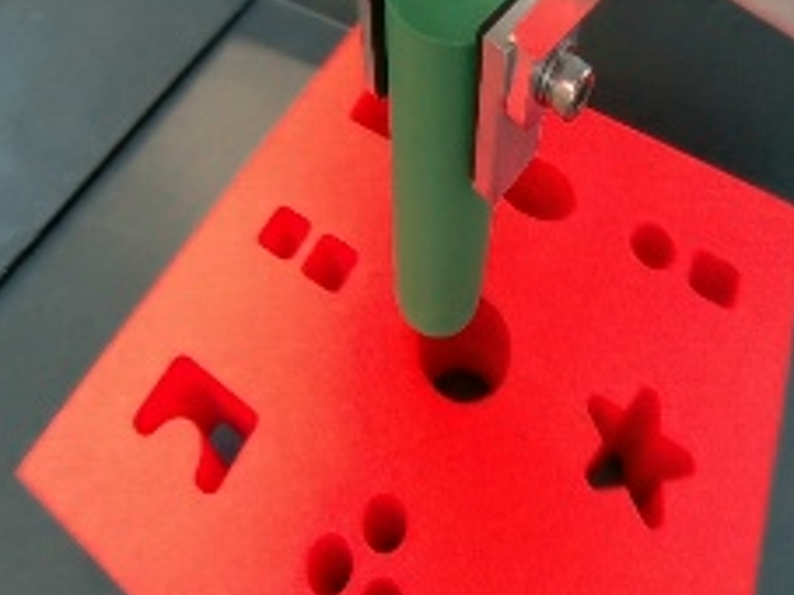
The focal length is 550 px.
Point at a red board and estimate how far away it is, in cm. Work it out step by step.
Location: (274, 467)
Endpoints: (125, 331), (778, 432)
Size in the image = √((778 − 125)² + (432 − 331)²) = 661 px
Actual size ≈ 24.4 cm
Distance = focal length × actual size / size in the image = 550 × 24.4 / 661 = 20.3 cm
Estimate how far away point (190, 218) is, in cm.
30.3
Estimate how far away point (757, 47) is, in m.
0.27
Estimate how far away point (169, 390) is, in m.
0.21
